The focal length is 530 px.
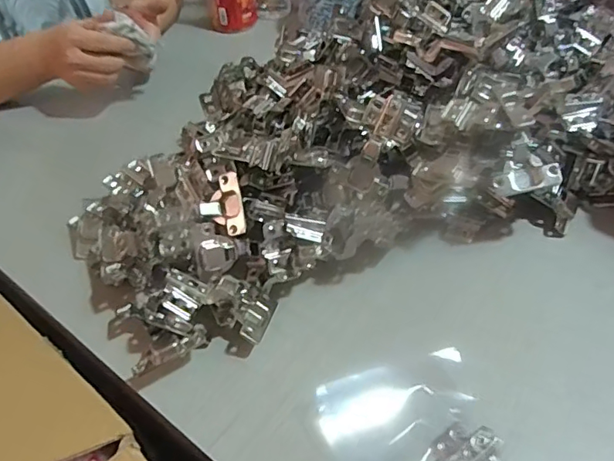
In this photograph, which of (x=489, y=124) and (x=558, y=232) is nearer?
(x=489, y=124)

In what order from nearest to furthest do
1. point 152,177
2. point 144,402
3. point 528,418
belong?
point 528,418 < point 144,402 < point 152,177

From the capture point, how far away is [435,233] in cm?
52.0

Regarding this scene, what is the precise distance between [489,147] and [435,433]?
27.0cm

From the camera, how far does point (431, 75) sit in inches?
21.64

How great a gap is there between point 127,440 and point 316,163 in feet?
0.889

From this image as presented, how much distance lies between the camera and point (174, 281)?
1.481ft

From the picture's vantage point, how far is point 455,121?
47.9 cm

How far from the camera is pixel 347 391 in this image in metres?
0.394

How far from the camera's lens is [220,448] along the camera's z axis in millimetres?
389

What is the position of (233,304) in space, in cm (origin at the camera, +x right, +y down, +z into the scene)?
(-6.1, 6.3, 44.5)

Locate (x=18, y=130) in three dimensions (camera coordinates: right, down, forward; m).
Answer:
(-0.380, -0.132, 0.716)

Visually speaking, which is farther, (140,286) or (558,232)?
(558,232)

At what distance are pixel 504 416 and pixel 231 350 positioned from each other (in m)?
0.225

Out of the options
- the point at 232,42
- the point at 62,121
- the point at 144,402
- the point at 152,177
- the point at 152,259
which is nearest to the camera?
the point at 144,402

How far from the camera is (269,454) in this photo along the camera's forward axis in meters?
0.381

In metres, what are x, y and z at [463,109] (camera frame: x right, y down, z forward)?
(0.147, -0.112, 0.485)

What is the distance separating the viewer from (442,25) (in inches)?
22.39

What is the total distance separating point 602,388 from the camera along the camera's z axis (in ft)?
1.329

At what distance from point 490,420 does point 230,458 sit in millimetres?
195

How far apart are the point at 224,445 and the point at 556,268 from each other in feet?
1.117

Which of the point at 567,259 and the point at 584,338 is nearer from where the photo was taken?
the point at 584,338

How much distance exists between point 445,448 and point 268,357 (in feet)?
0.518
